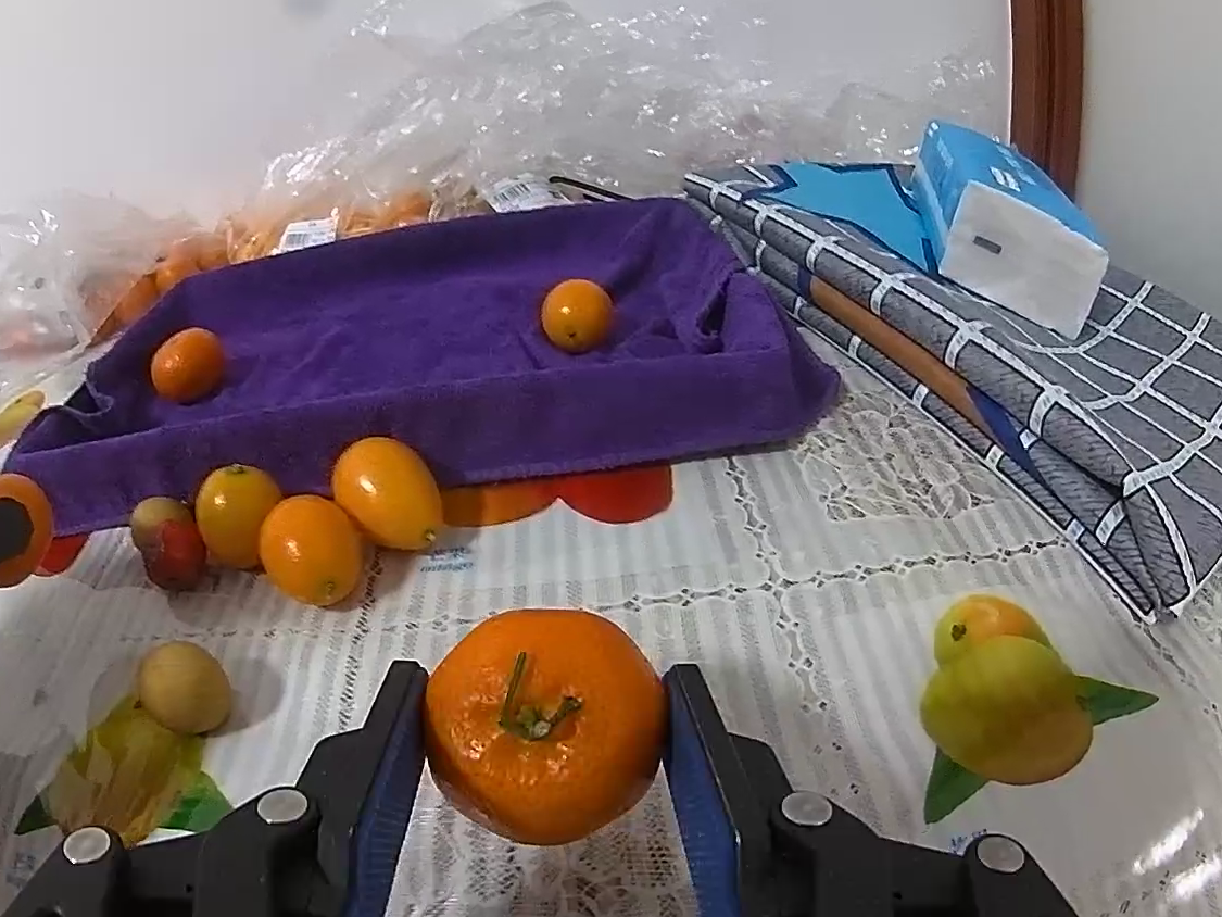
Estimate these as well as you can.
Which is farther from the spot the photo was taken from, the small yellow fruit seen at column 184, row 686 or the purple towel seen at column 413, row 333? The purple towel
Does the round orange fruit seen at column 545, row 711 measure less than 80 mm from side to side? Yes
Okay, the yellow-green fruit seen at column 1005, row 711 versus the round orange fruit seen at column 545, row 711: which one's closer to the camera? The round orange fruit
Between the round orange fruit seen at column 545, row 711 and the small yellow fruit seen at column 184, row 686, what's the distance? 116 mm
